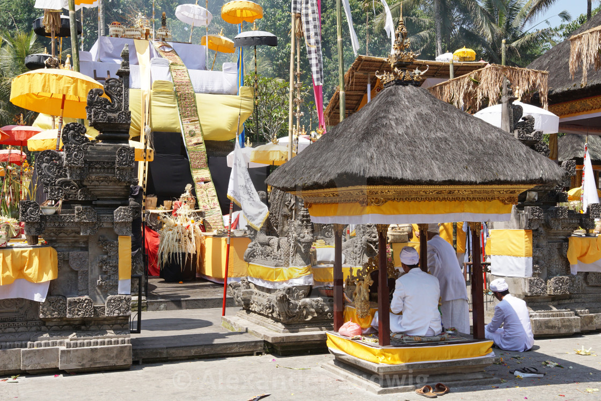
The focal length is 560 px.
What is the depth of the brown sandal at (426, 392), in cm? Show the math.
Opposite edges: (416, 389), (437, 397)
Physical size ≈ 22.8 cm
Apparent size = √((437 - 416)² + (397 - 389)²) = 22 px
Distance = focal length × physical size / apparent size = 560 × 22.8 / 22 = 580.4 cm
